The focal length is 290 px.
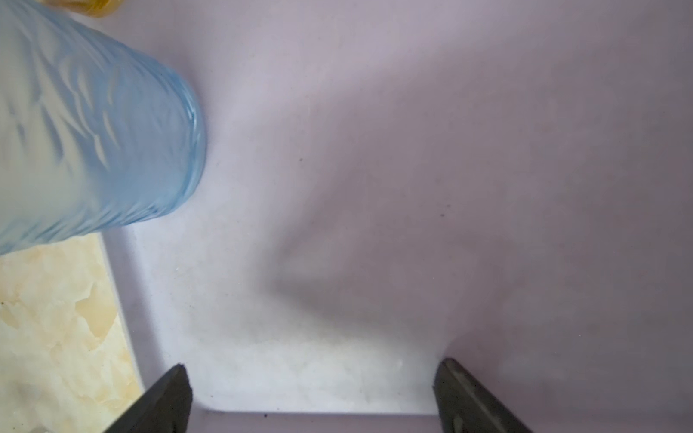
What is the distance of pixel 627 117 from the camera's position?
81 millimetres

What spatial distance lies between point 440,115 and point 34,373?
31.0cm

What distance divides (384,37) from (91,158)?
9.8 cm

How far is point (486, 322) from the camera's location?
97 millimetres

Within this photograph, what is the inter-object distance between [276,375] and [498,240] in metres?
0.099

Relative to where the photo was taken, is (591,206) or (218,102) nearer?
(591,206)

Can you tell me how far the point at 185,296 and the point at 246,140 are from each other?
3.06 inches

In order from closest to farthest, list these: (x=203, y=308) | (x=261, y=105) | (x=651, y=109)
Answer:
(x=651, y=109)
(x=261, y=105)
(x=203, y=308)

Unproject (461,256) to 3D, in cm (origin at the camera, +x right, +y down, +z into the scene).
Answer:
(3.5, 1.1, 9.6)

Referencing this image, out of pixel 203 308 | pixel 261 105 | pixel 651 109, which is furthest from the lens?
pixel 203 308

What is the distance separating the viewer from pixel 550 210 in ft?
0.290

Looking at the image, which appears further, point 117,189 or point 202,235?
point 202,235

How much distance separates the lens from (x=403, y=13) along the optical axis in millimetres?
91

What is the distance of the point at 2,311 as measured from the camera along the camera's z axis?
0.636 feet

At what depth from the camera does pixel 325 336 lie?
11.3 centimetres

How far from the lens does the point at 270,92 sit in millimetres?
107

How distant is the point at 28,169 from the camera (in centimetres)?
6.4

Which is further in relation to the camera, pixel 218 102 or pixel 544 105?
pixel 218 102

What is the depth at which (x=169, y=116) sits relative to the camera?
3.99 inches

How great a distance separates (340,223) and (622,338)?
0.083 meters

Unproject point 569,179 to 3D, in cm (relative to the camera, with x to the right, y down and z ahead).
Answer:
(6.0, -0.9, 8.6)

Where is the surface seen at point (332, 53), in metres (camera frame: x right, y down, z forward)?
(-0.006, -0.052, 0.099)
